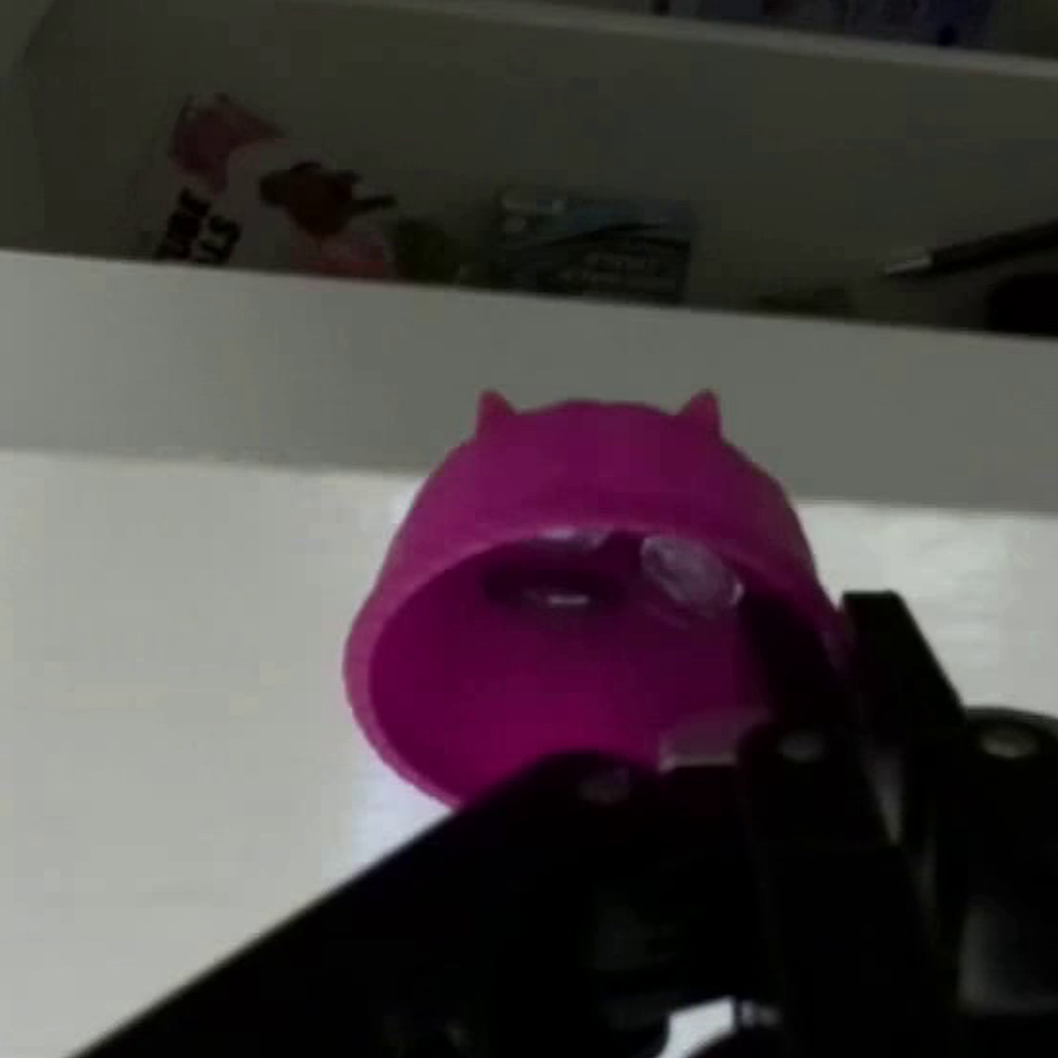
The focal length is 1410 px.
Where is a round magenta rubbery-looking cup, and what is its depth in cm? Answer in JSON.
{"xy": [589, 474], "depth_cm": 15.5}
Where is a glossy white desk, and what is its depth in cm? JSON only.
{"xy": [70, 649], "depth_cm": 26.5}
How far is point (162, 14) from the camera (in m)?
0.579
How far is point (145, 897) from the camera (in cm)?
31.4
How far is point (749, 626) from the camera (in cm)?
16.3
